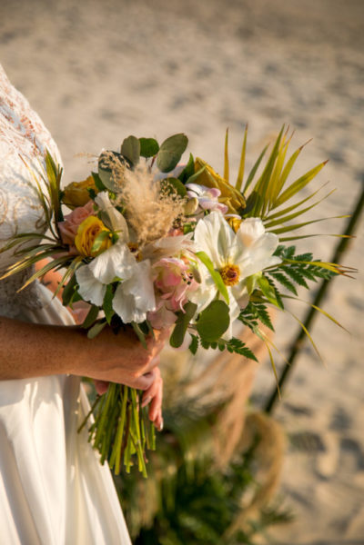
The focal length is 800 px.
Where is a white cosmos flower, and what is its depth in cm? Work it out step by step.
Pixel: (232, 259)
Endpoints: (224, 337), (244, 220)
Apparent size = √((244 − 224)² + (337 − 220)²) = 119 px
Physical size ≈ 13.4 cm
Depth = focal length × physical size / apparent size = 800 × 13.4 / 119 = 90.1 cm
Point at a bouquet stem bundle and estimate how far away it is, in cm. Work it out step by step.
Pixel: (120, 428)
Endpoints: (110, 383), (129, 471)
Apparent size = √((129 − 110)² + (471 − 383)²) = 90 px
Physical size ≈ 12.0 cm
Depth = focal length × physical size / apparent size = 800 × 12.0 / 90 = 106.7 cm
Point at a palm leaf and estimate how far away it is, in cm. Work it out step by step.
Pixel: (266, 180)
Endpoints: (255, 216), (283, 125)
Apparent size = √((283 − 255)² + (216 − 125)²) = 95 px
Physical size ≈ 11.5 cm
Depth = focal length × physical size / apparent size = 800 × 11.5 / 95 = 96.8 cm
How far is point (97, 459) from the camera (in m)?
1.083
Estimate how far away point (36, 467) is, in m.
0.971
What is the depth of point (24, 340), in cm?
95.2
